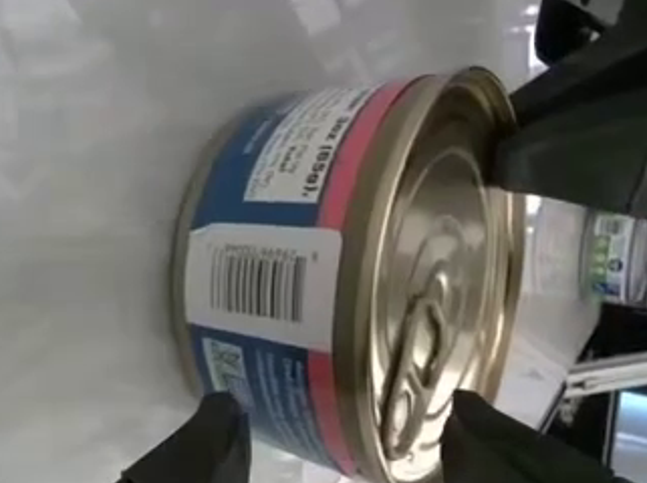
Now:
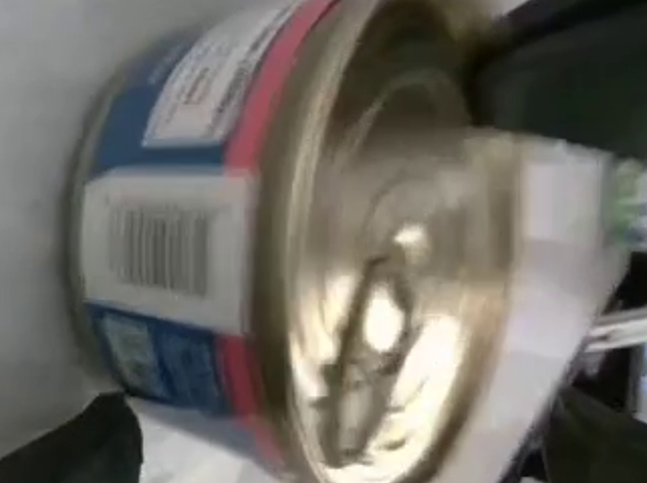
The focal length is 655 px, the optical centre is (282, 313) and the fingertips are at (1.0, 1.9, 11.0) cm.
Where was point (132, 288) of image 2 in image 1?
[231, 316]
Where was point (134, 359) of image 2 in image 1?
[228, 373]
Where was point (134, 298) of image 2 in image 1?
[233, 324]
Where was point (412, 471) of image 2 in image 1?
[438, 469]
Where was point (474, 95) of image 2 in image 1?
[490, 166]
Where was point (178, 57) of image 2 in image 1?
[270, 130]
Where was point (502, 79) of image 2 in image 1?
[511, 153]
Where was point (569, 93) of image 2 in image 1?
[566, 164]
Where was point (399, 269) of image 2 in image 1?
[434, 304]
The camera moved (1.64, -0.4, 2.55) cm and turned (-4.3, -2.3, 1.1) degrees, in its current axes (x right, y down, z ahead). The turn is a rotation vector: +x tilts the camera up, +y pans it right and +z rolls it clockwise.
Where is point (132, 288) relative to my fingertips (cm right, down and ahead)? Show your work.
In image 1: (231, 316)
Lens distortion: small
With the camera's turn undone = (231, 316) rotated by (4.3, 2.3, -1.1) degrees = (257, 268)
Parallax in x = 257 - 132 = 125 px
Pixels from centre = 257 - 282 = -25 px
Depth = (focal length * move right - pixels from centre * move ahead) / parallax = (655 * 1.64 - (-25) * 2.55) / 125 = (1074.2 - (-63.75)) / 125 = 1137.95 / 125 = 9.1 cm
Right of the camera = (x - centre x) * depth / focal length = (132 - 282) * 9.1 / 655 = -2.1 cm
Down from the camera = (y - centre y) * depth / focal length = (288 - 313) * 9.1 / 655 = -0.3 cm
Offset = (right, down, depth) - fingertips = (-2.1, -0.3, 9.1) - (1.0, 1.9, 11.0) = (-3.1, -2.2, -1.9) cm
Is that point where the fingertips would close? no
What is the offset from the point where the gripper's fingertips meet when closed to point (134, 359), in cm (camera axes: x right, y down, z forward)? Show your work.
In image 1: (228, 373)
Lens distortion: small
With the camera's turn undone = (228, 373) rotated by (4.3, 2.3, -1.1) degrees = (255, 324)
Parallax in x = 255 - 134 = 121 px
Pixels from centre = 255 - 282 = -27 px
Depth = (focal length * move right - pixels from centre * move ahead) / parallax = (655 * 1.64 - (-27) * 2.55) / 121 = (1074.2 - (-68.85)) / 121 = 1143.05 / 121 = 9.4 cm
Right of the camera = (x - centre x) * depth / focal length = (134 - 282) * 9.4 / 655 = -2.1 cm
Down from the camera = (y - centre y) * depth / focal length = (359 - 313) * 9.4 / 655 = 0.7 cm
Offset = (right, down, depth) - fingertips = (-2.1, 0.7, 9.4) - (1.0, 1.9, 11.0) = (-3.1, -1.2, -1.6) cm
Is that point where the fingertips would close? maybe
